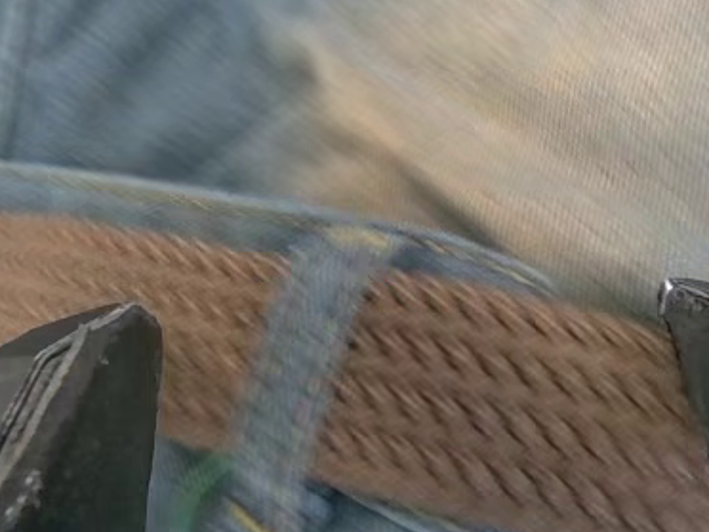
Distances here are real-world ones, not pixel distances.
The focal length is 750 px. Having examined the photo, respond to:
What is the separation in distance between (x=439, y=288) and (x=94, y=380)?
50 millimetres

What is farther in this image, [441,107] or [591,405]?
[441,107]

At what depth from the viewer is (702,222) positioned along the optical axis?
0.113 metres

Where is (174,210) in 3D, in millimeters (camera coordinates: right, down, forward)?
(-35, -11, 142)

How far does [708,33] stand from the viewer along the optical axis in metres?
0.123

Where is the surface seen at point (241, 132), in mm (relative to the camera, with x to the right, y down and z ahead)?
(-22, -26, 143)

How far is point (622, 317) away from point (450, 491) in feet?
0.112

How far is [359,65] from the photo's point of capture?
0.142 m

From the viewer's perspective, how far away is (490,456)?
0.323 feet

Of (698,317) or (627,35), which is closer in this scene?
(698,317)

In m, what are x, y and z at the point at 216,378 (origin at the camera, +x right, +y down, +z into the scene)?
(-0.021, 0.017, 0.110)

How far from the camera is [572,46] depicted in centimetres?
13.0

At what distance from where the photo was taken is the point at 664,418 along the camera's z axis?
9.5 centimetres

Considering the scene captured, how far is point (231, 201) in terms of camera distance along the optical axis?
0.138 m

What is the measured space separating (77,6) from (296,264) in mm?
101

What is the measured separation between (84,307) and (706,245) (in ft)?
0.322

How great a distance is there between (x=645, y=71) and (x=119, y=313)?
3.64 inches

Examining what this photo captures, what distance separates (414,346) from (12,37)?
0.133 meters

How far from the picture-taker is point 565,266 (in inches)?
4.50

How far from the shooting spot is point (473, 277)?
11.2cm
